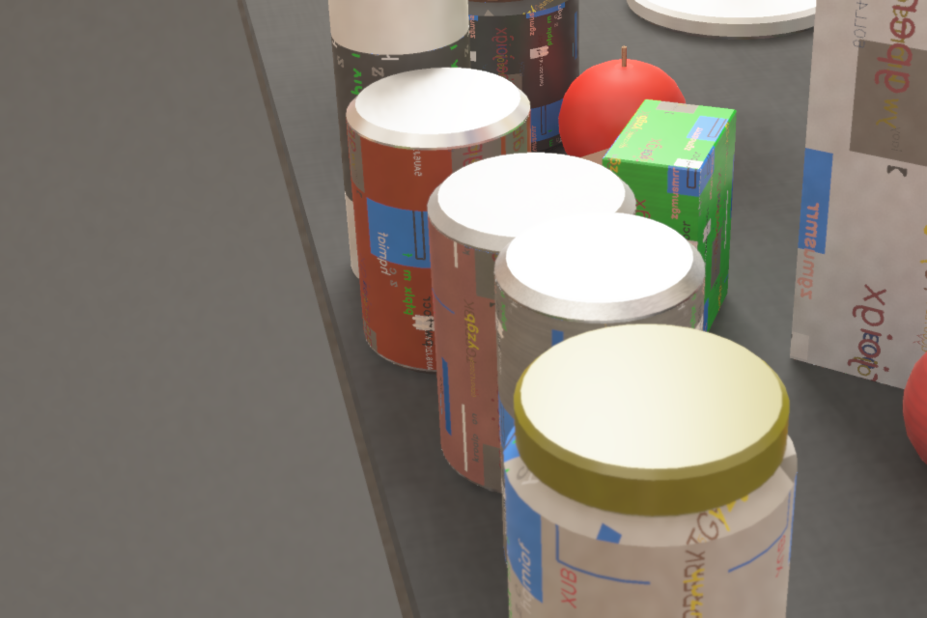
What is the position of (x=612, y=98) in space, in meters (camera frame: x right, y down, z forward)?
(0.072, -0.102, 0.786)

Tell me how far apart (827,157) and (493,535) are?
194mm

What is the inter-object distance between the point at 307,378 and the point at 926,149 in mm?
1692

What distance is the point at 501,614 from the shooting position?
547 millimetres

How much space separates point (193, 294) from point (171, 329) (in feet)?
0.33

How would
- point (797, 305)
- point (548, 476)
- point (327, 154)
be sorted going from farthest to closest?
point (327, 154)
point (797, 305)
point (548, 476)

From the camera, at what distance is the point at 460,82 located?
0.66 meters

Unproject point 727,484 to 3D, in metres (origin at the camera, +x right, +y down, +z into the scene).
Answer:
(0.065, 0.043, 0.396)

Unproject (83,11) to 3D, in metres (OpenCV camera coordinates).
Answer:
(-0.832, -0.652, 3.549)

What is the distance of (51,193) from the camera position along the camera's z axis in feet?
9.09

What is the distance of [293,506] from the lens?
1.99m

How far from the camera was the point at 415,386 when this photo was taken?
2.197 ft

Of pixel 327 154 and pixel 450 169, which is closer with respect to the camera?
pixel 450 169

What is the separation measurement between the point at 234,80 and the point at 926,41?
268.7cm

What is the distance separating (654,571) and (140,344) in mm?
1999

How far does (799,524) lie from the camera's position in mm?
582

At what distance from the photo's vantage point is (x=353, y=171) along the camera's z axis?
2.135 feet

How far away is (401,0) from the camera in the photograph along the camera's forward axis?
0.67m

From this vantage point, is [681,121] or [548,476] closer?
[548,476]

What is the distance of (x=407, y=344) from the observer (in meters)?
0.67

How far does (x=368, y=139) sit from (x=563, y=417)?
0.804 feet

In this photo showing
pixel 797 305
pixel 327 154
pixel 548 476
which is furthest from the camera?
pixel 327 154
